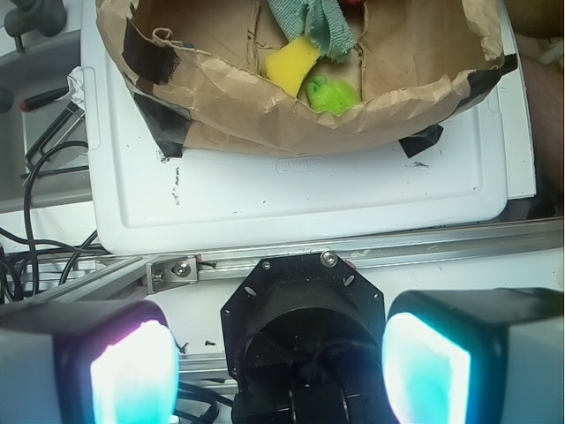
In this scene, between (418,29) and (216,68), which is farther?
(418,29)

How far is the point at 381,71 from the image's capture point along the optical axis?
11.08 inches

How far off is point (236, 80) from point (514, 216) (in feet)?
1.006

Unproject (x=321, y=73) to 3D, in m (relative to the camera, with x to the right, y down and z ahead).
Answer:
(0.052, -0.140, 0.282)

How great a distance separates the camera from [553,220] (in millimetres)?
279

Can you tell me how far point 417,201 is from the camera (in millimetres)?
282

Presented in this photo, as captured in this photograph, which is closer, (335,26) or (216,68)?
(216,68)

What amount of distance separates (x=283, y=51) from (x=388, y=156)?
0.459 feet

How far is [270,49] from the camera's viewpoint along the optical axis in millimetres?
283

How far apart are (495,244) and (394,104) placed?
21.7 cm

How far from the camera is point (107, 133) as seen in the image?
0.295 m

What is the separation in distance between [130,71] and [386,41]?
0.247 m

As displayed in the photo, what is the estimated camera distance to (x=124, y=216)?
295mm

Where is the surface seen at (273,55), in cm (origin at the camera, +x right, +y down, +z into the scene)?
(0.4, -14.4, 25.7)

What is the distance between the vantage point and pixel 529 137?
0.282 m

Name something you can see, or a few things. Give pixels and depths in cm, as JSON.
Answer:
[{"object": "green fuzzy toy", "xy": [334, 94], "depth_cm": 26.4}, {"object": "yellow sponge", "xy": [290, 64], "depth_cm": 25.8}, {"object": "white tray", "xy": [291, 190], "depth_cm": 28.8}, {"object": "blue cloth", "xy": [317, 23], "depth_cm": 23.7}, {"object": "brown paper bag", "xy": [266, 115], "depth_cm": 16.4}]

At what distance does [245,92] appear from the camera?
15.6 cm
